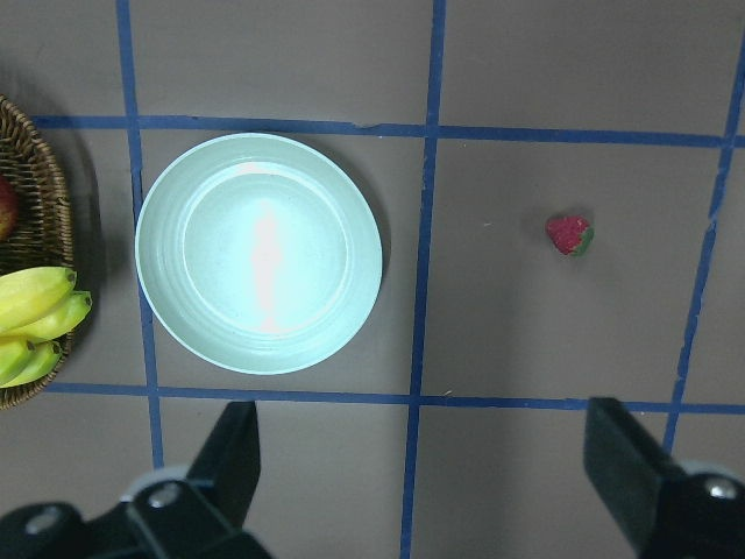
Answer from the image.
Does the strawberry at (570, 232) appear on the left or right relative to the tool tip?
right
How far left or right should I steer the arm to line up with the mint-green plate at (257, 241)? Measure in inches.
4.8 inches left
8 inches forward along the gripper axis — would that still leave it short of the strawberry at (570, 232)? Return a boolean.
true
